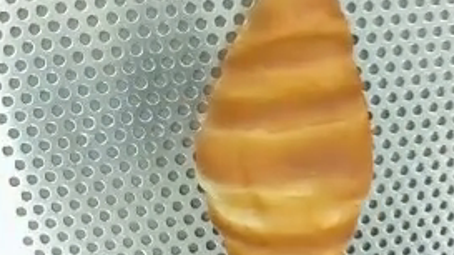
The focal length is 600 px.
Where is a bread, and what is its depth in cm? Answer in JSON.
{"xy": [283, 139], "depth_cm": 21.5}
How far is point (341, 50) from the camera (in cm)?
22.3
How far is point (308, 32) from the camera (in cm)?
22.1
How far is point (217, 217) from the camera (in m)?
0.237
